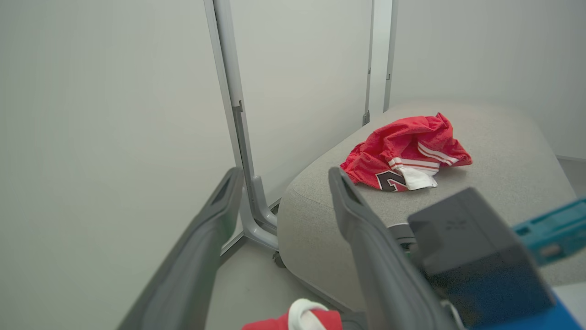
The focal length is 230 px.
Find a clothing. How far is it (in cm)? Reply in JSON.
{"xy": [395, 161], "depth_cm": 39.6}
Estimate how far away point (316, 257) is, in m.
0.463
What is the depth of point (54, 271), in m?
0.367
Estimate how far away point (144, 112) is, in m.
0.446
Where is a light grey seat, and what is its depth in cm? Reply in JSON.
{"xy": [515, 173], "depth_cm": 41.6}
